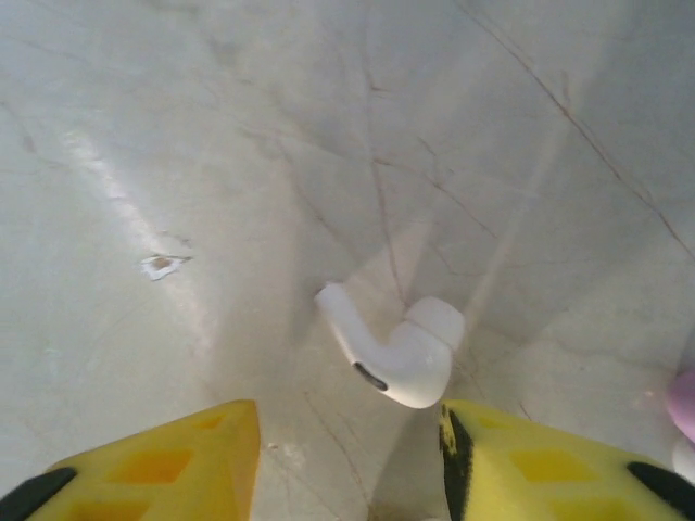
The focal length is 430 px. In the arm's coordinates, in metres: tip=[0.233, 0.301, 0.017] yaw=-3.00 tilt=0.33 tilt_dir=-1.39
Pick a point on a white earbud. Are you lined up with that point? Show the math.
White earbud: at (408, 368)
Spot straight below the gripper: (349, 409)
Error right in the picture ≈ 0.013 m
Error up in the picture ≈ 0.011 m
Picture right, in the arm's axes = (cos(yaw), sin(yaw)) = (cos(-3.00), sin(-3.00)) = (-0.990, -0.141)
Picture up, in the arm's axes = (-sin(yaw), cos(yaw)) = (0.141, -0.990)
Move = error right * picture right + error up * picture up = 0.013 * (-0.990, -0.141) + 0.011 * (0.141, -0.990) = (-0.011, -0.013) m
New position = tip + move = (0.233, 0.301) + (-0.011, -0.013) = (0.222, 0.288) m
Length of the move = sqrt((-0.011)^2 + (-0.013)^2) = 0.017 m
Lined up (within 0.02 m)? 0.017 < 0.02, so yes
